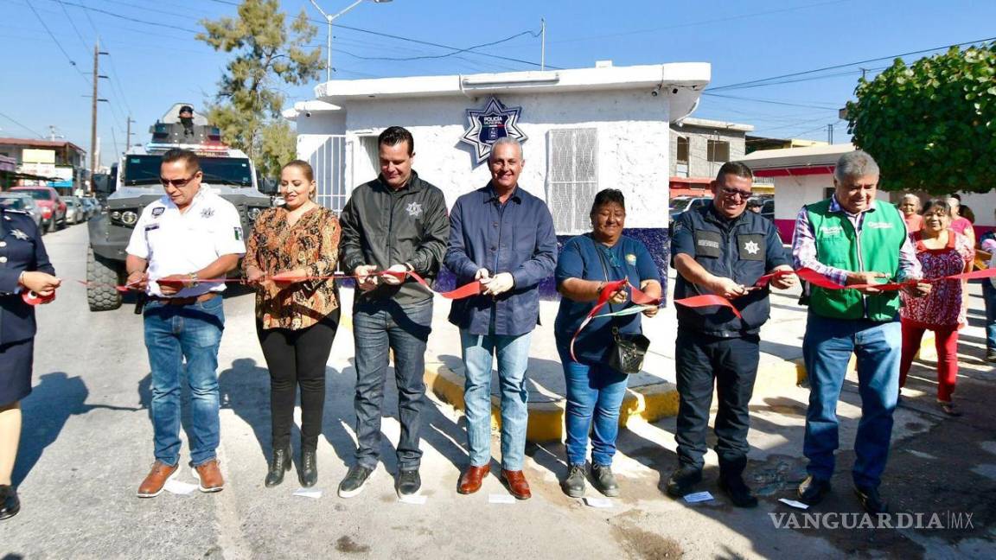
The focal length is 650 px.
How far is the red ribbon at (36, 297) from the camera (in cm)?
344.9
